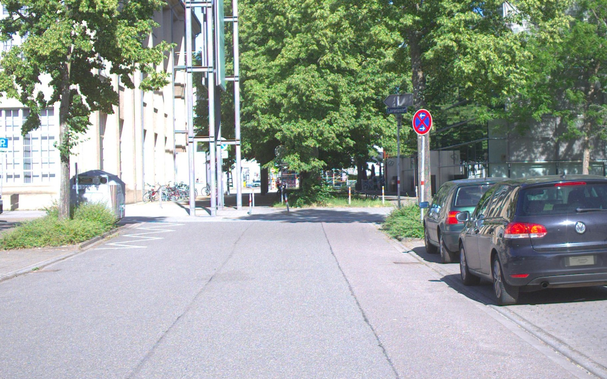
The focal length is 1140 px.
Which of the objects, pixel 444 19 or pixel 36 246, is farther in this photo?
pixel 444 19

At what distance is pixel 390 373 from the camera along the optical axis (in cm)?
895

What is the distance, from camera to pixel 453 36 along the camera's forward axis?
26859mm

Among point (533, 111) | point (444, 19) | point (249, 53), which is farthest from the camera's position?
point (249, 53)

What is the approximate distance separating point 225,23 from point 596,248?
35.2 m

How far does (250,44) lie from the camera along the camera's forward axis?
5360 centimetres

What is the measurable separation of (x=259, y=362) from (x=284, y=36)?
1690 inches

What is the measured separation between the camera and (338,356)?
9.84 meters

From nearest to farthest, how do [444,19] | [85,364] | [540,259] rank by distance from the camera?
1. [85,364]
2. [540,259]
3. [444,19]

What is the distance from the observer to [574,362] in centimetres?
973

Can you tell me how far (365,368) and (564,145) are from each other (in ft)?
146

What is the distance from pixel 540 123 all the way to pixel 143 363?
44.0 metres

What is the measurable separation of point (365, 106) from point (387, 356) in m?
43.2

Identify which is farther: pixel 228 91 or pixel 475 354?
pixel 228 91

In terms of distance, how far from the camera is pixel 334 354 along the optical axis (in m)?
9.94

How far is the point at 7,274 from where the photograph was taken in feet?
64.1

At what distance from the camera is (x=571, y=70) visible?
47.0 metres

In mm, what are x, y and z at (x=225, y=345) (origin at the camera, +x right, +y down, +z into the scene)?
(-713, 1427, 10529)

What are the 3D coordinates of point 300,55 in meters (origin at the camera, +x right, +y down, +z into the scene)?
(-0.11, -5.69, 48.80)

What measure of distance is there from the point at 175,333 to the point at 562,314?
4.24 meters

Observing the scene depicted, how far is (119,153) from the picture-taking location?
58559mm

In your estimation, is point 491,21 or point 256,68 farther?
point 256,68

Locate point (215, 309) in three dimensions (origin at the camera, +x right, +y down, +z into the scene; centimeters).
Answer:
(-103, 141, 1348)
